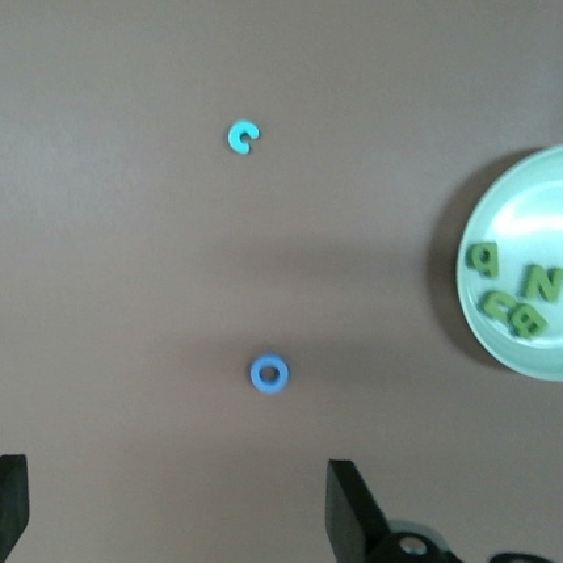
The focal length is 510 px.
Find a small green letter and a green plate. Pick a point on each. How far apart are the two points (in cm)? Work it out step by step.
Small green letter: pixel (542, 282), depth ≈ 43.0 cm
Green plate: pixel (542, 246), depth ≈ 43.6 cm
Gap across the image ≈ 3.2 cm
Depth gap = 43.6 − 43.0 = 0.6 cm
Distance = √(gap across the image² + depth gap²) = √(3.2² + 0.6²) = 3.3 cm
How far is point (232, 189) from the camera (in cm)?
42.9
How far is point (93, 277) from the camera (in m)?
0.437
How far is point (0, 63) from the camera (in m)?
0.408
